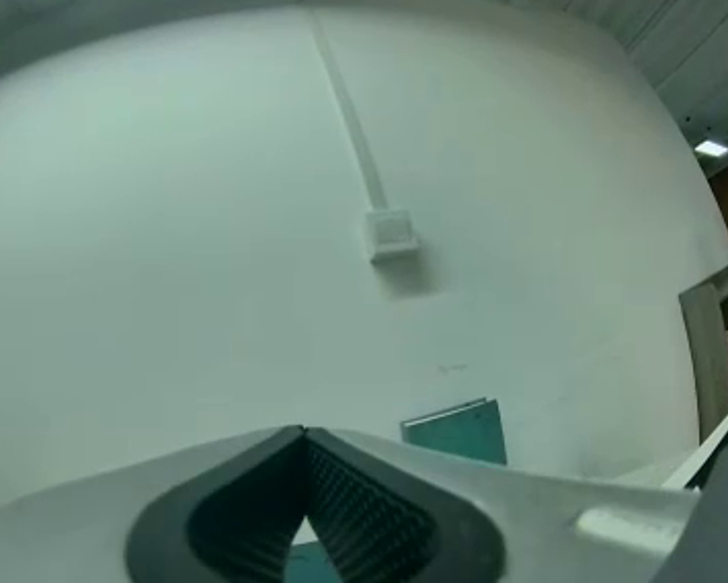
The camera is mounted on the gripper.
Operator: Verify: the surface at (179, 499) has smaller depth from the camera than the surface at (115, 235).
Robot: Yes
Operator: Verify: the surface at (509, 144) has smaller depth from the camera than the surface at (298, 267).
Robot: No
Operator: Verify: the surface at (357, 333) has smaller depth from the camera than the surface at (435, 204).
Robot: Yes
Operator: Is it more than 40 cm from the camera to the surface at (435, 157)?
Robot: Yes
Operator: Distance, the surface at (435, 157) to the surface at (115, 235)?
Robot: 69.8 cm
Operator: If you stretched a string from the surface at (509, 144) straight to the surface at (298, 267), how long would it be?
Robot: About 64.8 cm apart.
